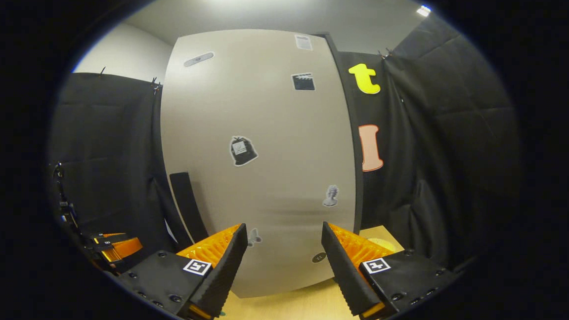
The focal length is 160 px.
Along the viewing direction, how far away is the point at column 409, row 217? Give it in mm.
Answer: Roughly 764 mm
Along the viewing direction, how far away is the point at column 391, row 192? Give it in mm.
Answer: Roughly 880 mm
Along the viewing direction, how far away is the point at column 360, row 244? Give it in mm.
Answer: Roughly 95 mm
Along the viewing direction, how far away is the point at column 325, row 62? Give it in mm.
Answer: Roughly 282 mm
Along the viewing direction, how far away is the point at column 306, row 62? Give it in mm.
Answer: Roughly 277 mm
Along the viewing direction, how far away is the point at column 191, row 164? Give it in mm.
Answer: Roughly 257 mm
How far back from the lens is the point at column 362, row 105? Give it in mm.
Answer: Roughly 861 mm
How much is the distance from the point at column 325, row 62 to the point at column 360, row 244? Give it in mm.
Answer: Roughly 372 mm
